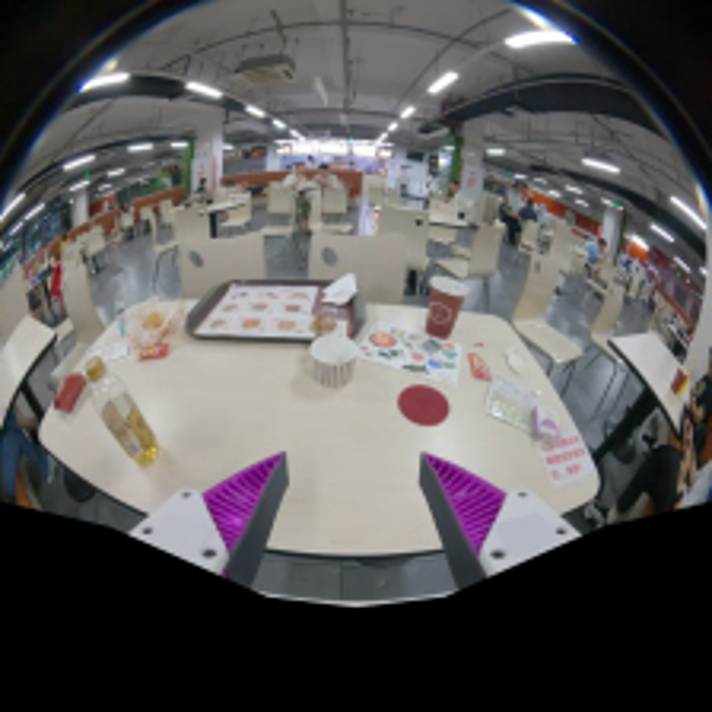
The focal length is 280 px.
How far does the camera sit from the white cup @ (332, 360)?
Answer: 18.9 inches
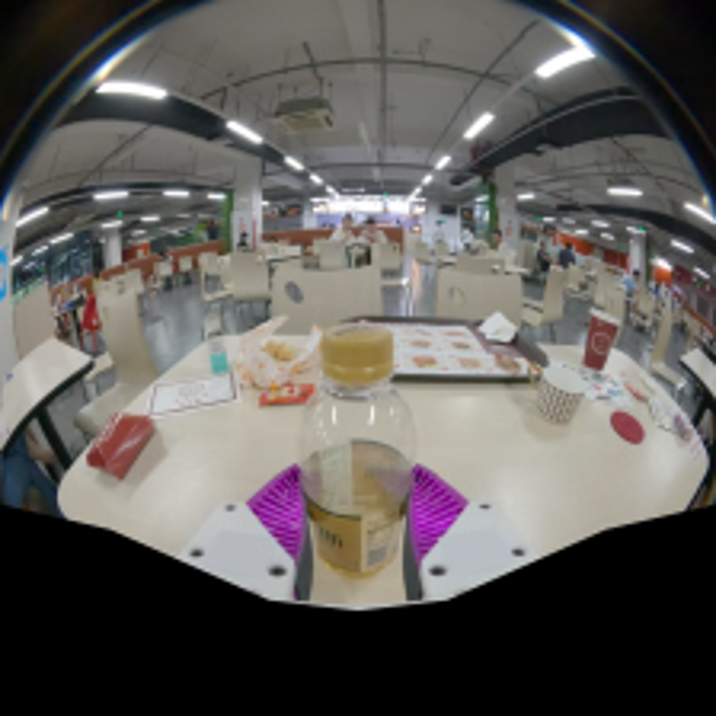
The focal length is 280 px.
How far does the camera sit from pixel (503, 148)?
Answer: 135.4 inches
